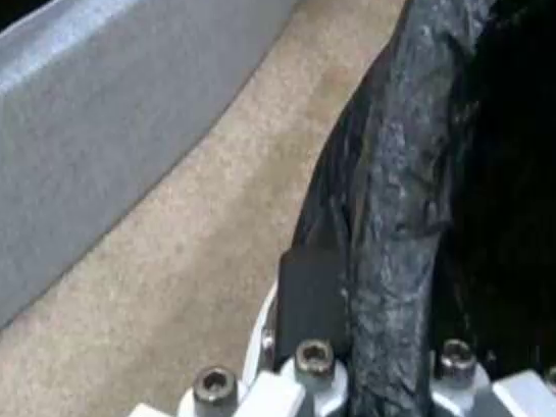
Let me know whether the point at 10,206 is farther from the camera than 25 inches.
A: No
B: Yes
A: No
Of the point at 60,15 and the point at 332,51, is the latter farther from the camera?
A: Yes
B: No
A: Yes
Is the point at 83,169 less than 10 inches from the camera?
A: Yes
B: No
B: No
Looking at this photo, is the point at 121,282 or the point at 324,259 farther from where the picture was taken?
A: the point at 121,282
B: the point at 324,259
A: the point at 121,282
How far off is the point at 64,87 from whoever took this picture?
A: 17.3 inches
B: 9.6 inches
A: 17.3 inches
